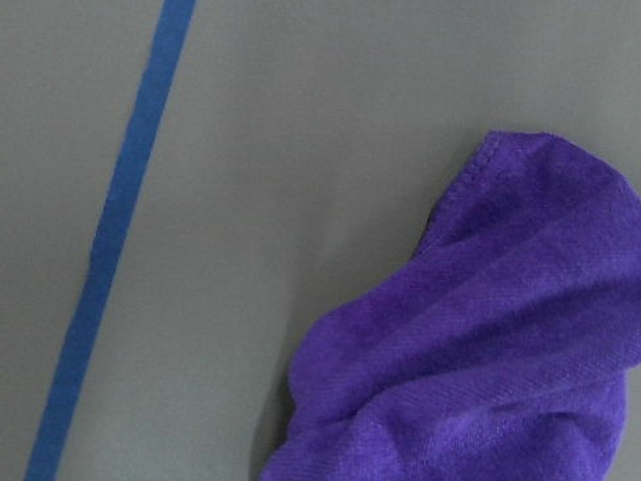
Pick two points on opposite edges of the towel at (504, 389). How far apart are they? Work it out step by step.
Actual size: about 9.9 cm
Edge pixels: (356, 298), (613, 456)
Size in pixels = sqrt((613 - 356)^2 + (456 - 298)^2) = 302 px
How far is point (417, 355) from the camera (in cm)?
18.0
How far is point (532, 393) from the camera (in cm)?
16.8
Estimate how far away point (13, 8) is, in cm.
19.7
